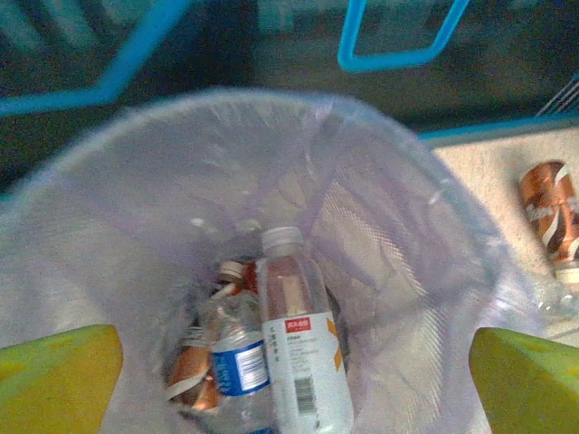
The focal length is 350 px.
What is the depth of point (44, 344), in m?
0.08
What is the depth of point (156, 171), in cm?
21.0
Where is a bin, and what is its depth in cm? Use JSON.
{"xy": [118, 234], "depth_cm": 22.3}
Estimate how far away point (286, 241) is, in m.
0.34
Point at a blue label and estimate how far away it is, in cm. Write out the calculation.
Position in the image: (240, 368)
Endpoints: (236, 349), (248, 393)
Size in pixels = sqrt((248 - 236)^2 + (393 - 349)^2) = 46 px
Physical size: about 4.0 cm
Depth = focal length * physical size / size in pixels = 350 * 4.0 / 46 = 30.4 cm
